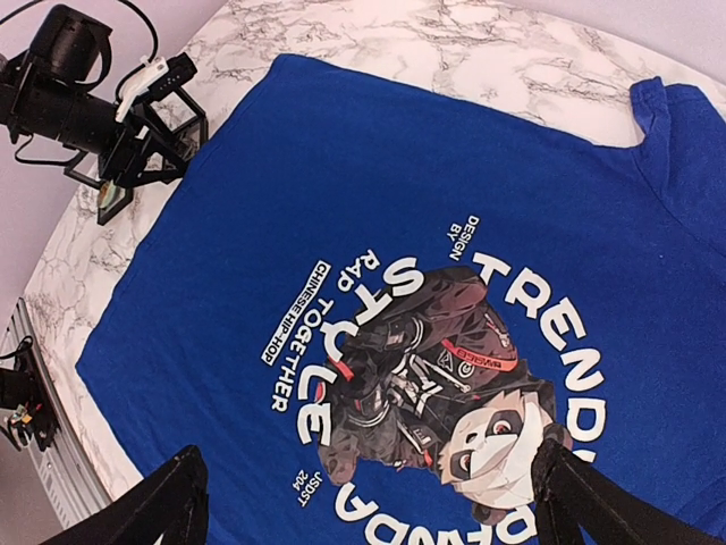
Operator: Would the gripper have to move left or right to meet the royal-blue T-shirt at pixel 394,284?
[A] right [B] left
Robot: A
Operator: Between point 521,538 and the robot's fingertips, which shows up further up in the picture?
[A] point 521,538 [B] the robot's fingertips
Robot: B
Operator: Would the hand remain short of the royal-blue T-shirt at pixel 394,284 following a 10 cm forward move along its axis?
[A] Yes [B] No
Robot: A
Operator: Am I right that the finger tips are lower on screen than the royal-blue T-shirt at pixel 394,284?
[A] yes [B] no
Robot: A
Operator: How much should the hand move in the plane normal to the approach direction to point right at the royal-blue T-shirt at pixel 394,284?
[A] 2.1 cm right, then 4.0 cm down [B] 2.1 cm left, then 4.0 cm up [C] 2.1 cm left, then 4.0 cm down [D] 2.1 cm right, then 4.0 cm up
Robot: A
